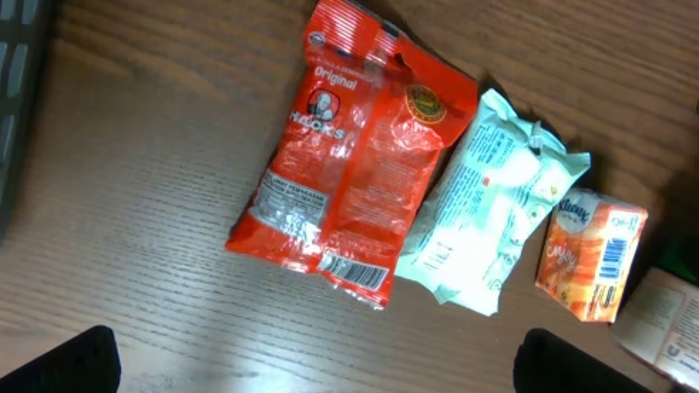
Should the snack bag at <385, 103> go left or right, in this view, to end up in line with the gripper?
1. right
2. left
2
Would a straight-line move of 20 centimetres from the gripper's fingertips be enough to reach the small orange box at <597, 224>?
1. No
2. Yes
1
Does the small orange box at <597, 224> need to move down or up in the image so that it reaches the snack bag at <385, 103>?
1. up
2. down
1
If the gripper moves 30 centimetres forward, will its fingertips undershoot the snack bag at <385, 103>?
1. No
2. Yes
1
